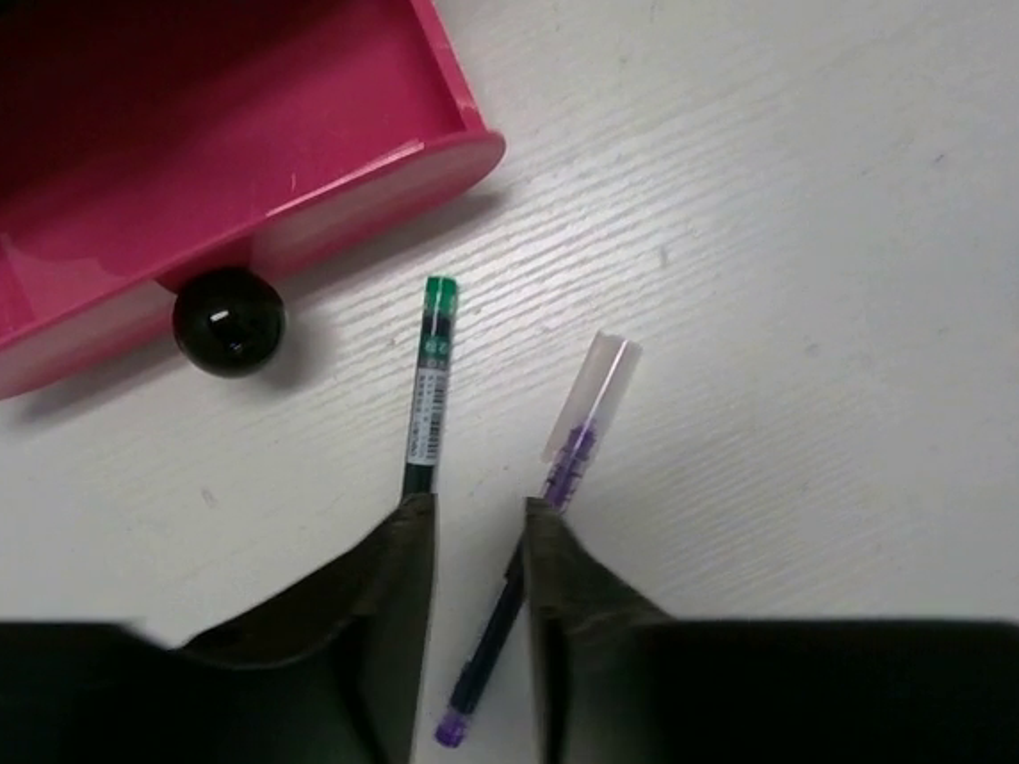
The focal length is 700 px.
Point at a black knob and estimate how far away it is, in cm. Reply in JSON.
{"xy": [228, 319], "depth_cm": 18.8}
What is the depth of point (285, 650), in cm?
6.9
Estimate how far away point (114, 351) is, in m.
0.216
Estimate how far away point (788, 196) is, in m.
0.218
